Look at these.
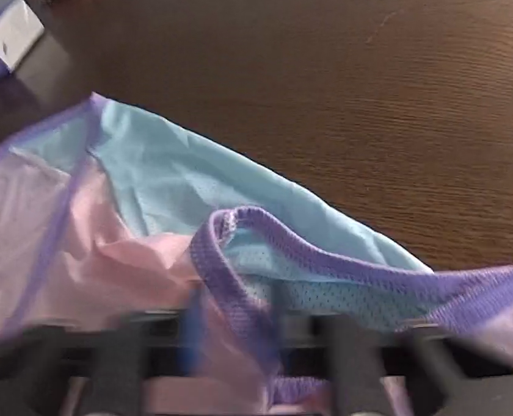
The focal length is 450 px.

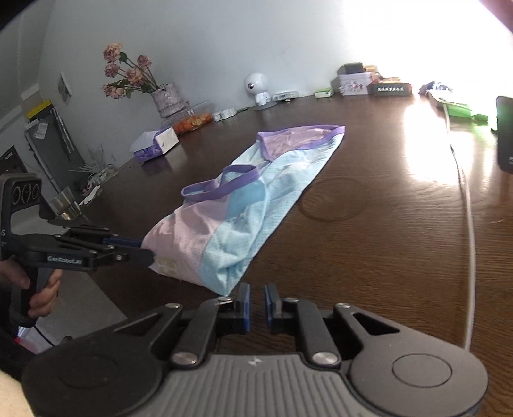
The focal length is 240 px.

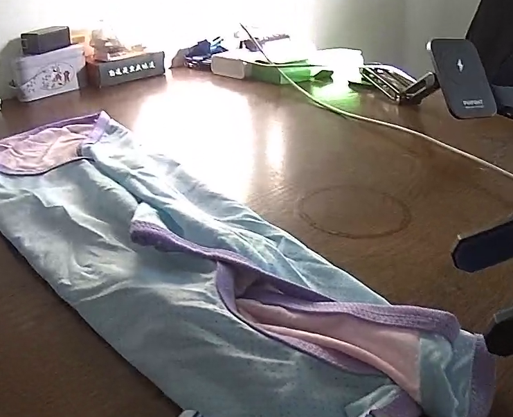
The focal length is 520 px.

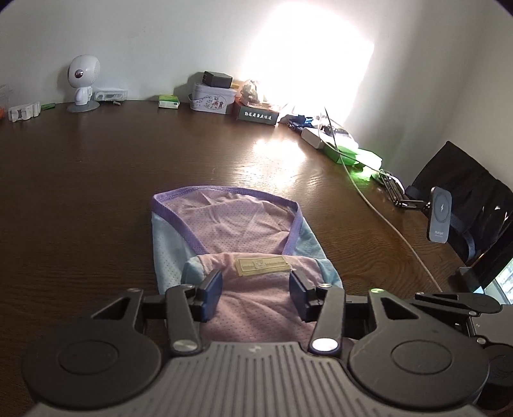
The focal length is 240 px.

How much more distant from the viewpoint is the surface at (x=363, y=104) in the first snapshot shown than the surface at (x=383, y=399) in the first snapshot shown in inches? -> 6.2 in
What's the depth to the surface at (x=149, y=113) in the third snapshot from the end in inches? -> 50.5 in
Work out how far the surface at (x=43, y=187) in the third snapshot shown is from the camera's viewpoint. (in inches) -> 15.1 in
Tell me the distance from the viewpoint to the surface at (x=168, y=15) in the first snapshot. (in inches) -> 15.7 in
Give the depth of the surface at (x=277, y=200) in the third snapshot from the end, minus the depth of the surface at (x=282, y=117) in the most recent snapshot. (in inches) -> -14.0 in
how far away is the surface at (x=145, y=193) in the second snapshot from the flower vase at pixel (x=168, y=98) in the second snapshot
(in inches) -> 27.9 in
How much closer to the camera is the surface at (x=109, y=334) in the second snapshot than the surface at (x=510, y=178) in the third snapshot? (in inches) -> 14.0 in
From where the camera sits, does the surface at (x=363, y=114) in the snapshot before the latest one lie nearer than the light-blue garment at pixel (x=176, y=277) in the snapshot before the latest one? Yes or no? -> no
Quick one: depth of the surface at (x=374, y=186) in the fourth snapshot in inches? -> 18.4 in
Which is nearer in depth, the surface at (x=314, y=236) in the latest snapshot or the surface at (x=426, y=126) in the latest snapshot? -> the surface at (x=314, y=236) in the latest snapshot
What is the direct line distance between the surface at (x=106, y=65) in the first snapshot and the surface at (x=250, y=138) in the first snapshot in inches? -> 8.9 in
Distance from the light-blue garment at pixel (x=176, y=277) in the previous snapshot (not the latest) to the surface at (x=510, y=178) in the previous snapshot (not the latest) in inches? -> 12.3 in
